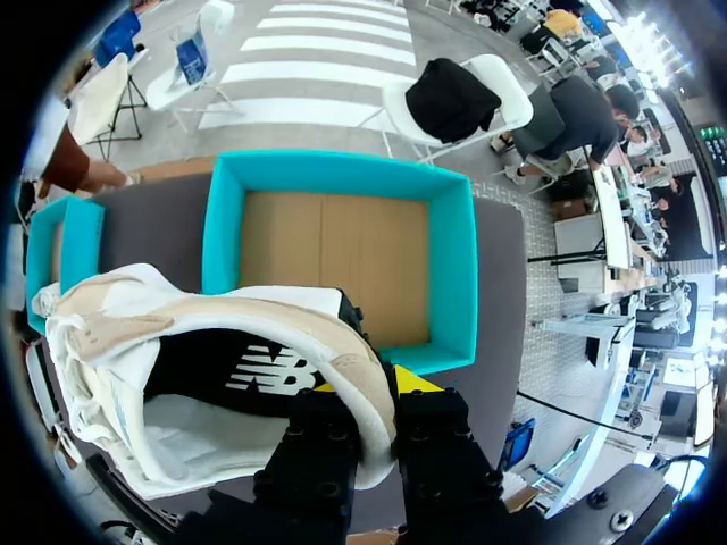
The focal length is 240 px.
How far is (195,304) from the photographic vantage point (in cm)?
7.1

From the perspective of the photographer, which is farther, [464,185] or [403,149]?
[403,149]

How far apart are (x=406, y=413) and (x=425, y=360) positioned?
28.8 centimetres

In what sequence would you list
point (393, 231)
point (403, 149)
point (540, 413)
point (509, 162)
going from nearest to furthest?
point (393, 231) → point (403, 149) → point (509, 162) → point (540, 413)

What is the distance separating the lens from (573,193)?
153.4 cm

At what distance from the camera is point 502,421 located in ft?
1.797

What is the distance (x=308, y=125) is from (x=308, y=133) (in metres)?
0.062

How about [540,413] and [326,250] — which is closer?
[326,250]

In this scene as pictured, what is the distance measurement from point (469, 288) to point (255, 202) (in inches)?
15.29

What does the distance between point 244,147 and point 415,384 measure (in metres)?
1.443

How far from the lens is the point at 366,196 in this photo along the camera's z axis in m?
0.427

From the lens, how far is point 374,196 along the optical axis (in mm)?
432

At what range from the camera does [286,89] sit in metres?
1.090

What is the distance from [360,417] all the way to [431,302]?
1.309ft

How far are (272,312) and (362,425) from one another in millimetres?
51

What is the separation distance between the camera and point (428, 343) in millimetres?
451

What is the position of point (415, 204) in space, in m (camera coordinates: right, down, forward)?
(0.071, -0.148, 0.457)

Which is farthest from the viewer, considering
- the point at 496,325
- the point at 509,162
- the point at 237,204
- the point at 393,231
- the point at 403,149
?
the point at 509,162

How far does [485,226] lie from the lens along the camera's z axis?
525mm

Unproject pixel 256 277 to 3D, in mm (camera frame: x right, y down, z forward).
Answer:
(-210, -3, 370)

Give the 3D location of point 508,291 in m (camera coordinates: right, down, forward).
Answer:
(0.326, 0.030, 0.543)

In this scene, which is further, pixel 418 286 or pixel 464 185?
pixel 418 286

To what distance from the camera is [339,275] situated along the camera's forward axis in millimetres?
412
